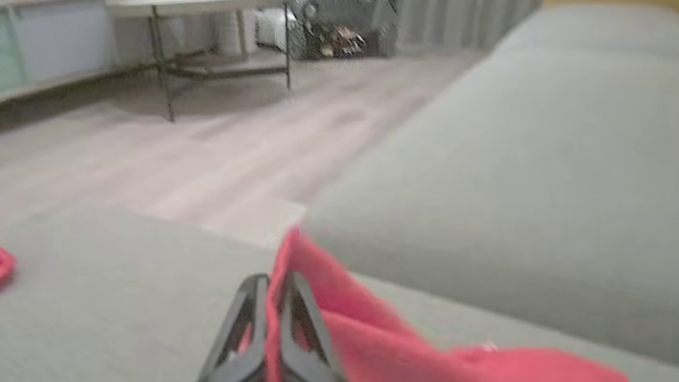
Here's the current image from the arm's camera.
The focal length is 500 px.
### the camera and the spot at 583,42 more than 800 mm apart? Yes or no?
Yes

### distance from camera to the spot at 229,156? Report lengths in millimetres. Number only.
1720

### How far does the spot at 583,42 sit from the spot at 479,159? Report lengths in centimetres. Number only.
110.0

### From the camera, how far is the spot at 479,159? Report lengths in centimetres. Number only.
66.2

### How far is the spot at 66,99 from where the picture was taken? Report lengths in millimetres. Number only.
2504

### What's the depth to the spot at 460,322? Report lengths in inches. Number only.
14.3

